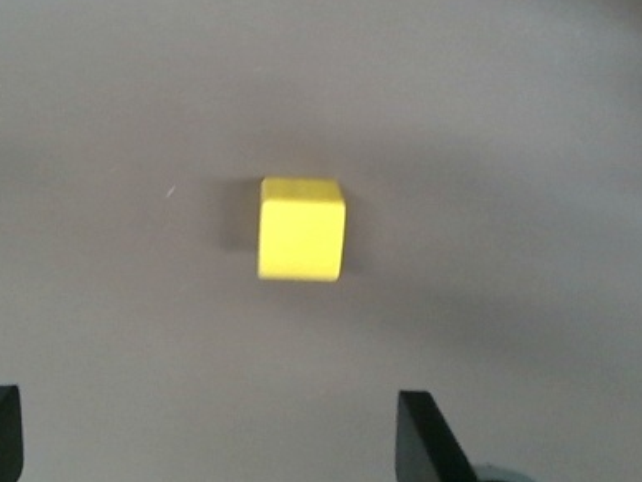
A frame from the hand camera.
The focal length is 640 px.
To grasp the yellow block at 303,211, what opening width is needed (millimetres)?

49 millimetres

What is the distance between the camera and the yellow block at 303,211 (millimetres)?

378 millimetres

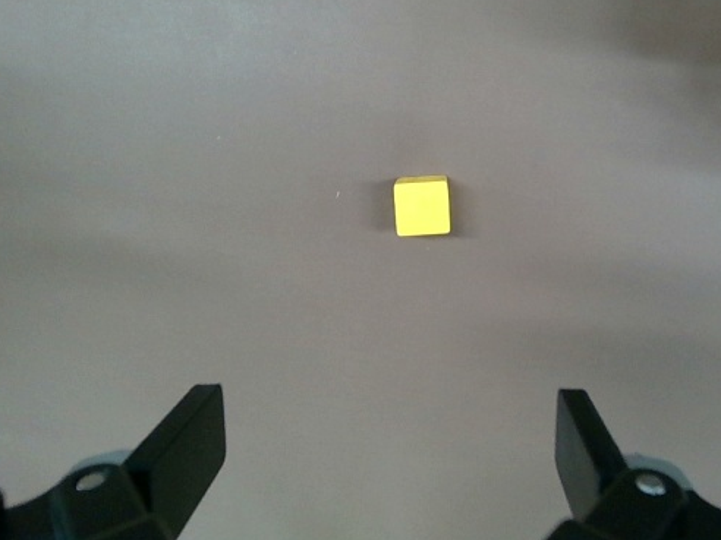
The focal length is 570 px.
What is the distance between the camera and the yellow block at 421,198 (millimetres)?

518 millimetres

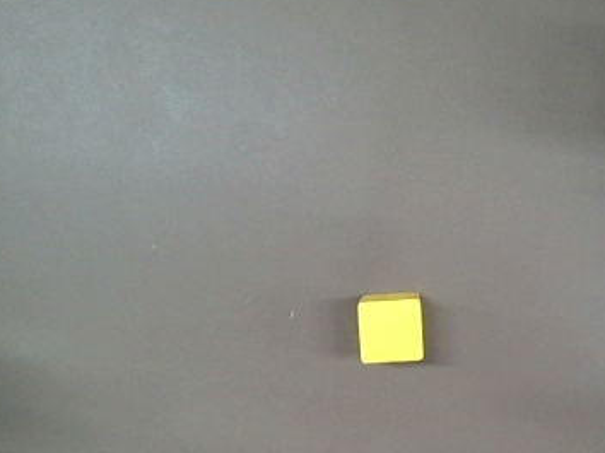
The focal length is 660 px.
What is the distance between the camera and the yellow block at 388,317 (millimetres)?

518 millimetres

